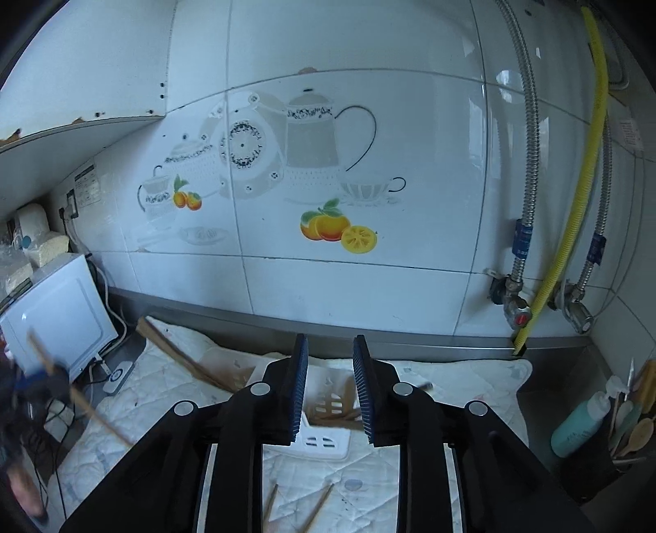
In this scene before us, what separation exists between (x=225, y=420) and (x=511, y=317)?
1.024 ft

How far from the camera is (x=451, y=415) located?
0.224 ft

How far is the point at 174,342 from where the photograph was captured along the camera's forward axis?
46.5 centimetres

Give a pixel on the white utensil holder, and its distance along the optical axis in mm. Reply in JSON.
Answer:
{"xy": [324, 441], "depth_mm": 260}

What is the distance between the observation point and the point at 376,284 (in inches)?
13.54

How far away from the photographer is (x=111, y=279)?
0.511 metres

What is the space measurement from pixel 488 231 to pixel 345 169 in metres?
0.196

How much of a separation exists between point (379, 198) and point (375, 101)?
120 millimetres

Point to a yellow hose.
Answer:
(574, 229)

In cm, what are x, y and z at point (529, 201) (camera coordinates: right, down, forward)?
(22.7, -8.7, 20.5)

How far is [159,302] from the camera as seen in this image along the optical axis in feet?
1.524

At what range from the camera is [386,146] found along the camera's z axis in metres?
0.257

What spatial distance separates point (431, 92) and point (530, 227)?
19.2 cm

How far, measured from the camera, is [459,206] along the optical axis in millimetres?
268

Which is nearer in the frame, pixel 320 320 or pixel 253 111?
pixel 253 111

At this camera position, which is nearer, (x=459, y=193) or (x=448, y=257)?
(x=459, y=193)

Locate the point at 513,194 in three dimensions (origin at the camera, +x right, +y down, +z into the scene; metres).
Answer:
(0.233, -0.106, 0.239)

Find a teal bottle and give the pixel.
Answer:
[578,427]

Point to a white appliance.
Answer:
[62,316]

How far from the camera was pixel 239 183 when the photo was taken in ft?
1.041

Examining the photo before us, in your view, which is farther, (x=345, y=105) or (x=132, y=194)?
(x=132, y=194)
